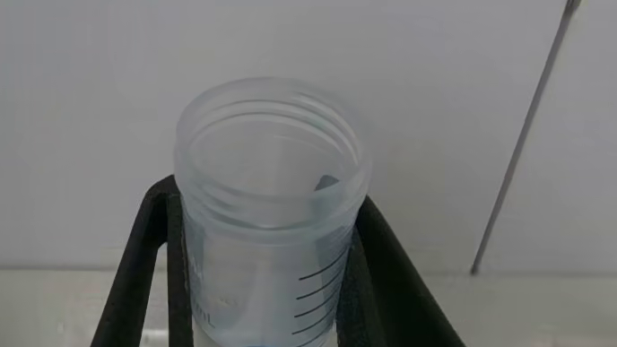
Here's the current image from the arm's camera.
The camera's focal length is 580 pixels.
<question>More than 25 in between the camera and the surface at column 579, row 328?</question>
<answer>no</answer>
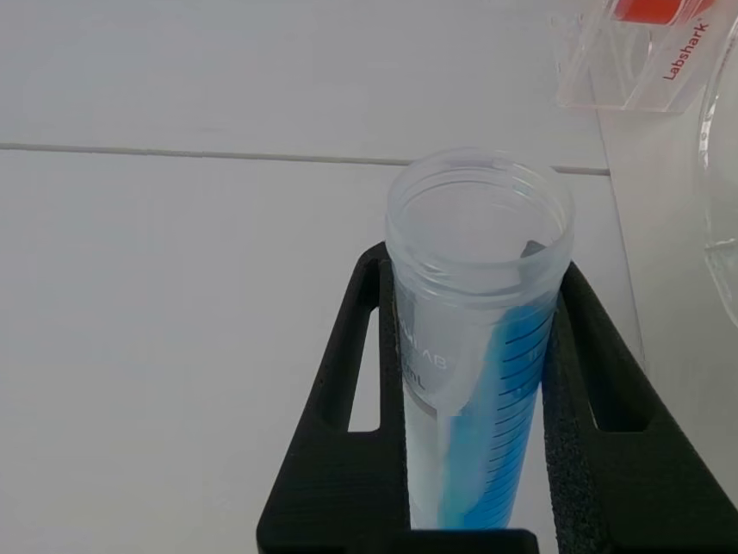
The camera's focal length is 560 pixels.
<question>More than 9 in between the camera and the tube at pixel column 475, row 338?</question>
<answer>no</answer>
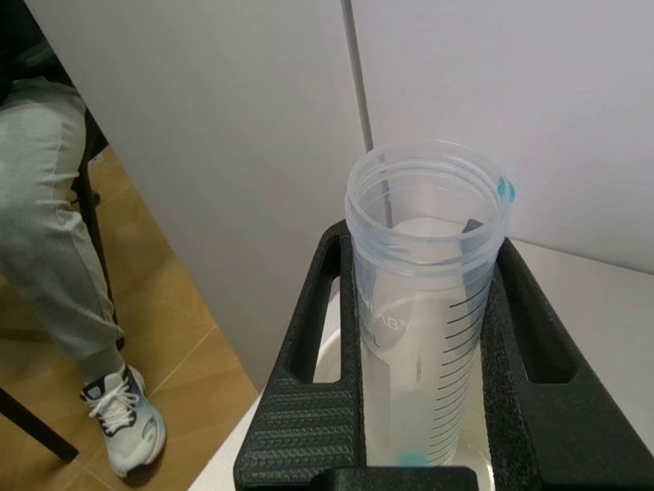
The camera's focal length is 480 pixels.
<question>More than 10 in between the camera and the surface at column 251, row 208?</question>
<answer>yes</answer>
